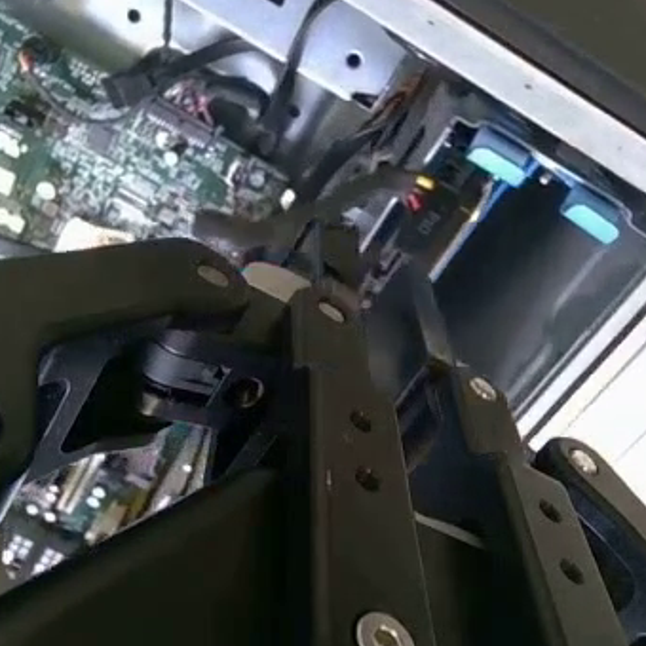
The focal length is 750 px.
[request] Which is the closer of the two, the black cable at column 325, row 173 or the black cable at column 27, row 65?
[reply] black cable at column 325, row 173
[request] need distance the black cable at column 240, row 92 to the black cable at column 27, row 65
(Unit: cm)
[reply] 9.0
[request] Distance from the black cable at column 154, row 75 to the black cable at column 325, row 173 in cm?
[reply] 9.5
